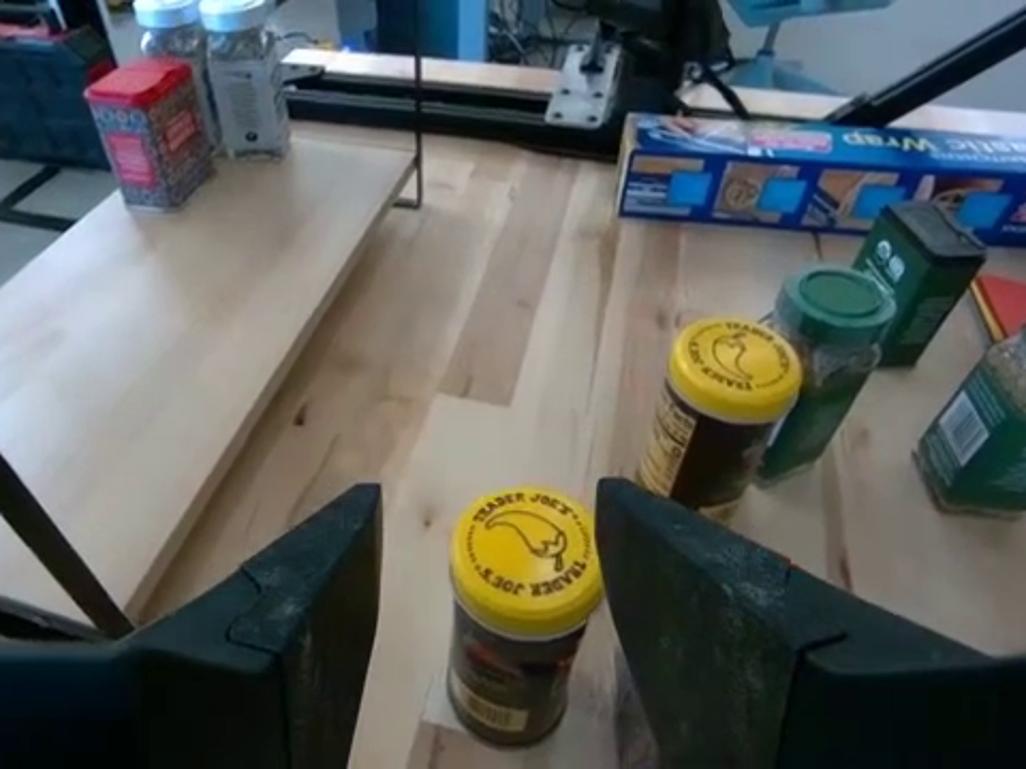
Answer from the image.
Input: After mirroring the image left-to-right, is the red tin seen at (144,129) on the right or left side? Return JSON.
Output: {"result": "right"}
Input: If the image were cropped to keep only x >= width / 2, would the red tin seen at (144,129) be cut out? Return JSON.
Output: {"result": "yes"}
